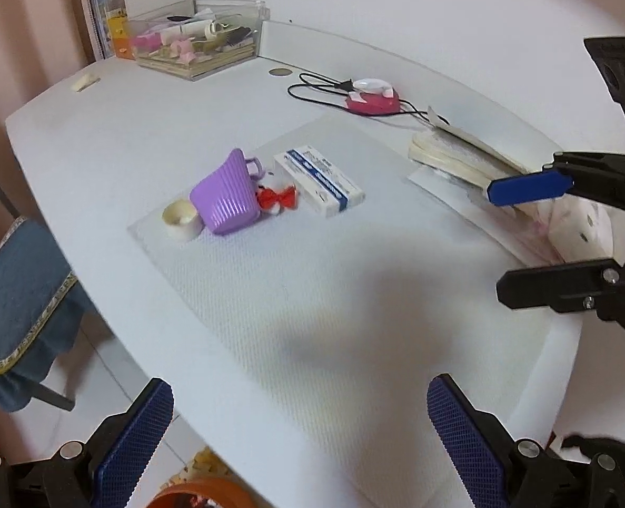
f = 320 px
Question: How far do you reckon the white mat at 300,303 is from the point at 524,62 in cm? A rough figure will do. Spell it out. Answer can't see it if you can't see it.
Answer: Forty-nine centimetres.

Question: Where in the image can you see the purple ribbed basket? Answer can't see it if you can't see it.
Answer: 225,194

